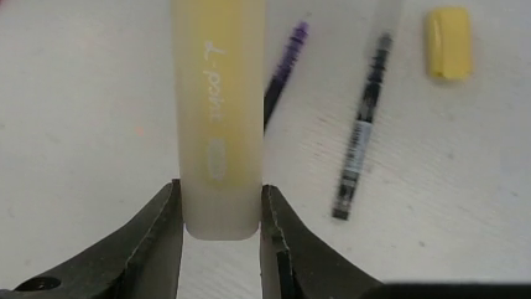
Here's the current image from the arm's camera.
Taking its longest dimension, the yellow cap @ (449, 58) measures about 4.2 centimeters.
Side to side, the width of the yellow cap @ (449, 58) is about 2.3 centimeters.
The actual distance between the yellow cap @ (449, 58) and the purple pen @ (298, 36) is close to 8.8 centimeters.
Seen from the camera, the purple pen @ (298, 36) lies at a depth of 29.7 centimeters.
